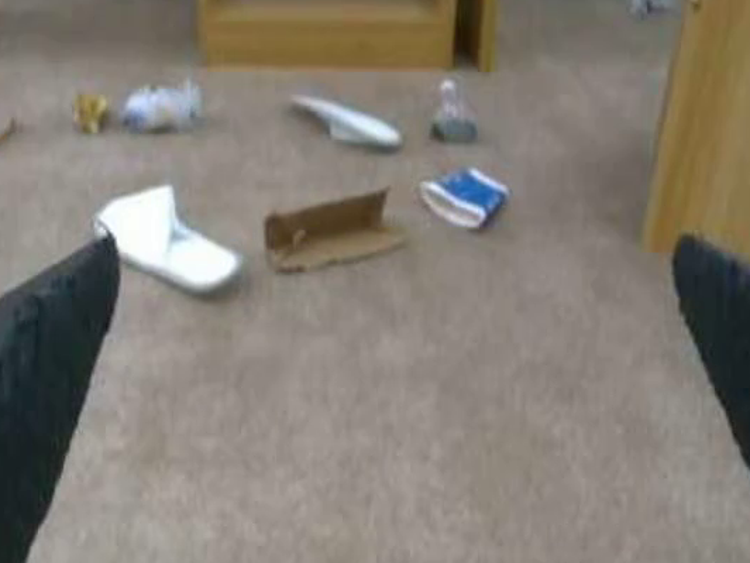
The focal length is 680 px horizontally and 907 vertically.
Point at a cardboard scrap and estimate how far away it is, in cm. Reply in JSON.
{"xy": [344, 230], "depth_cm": 103.5}
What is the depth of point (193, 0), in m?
1.96
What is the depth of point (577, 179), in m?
1.23
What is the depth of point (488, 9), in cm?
155.0
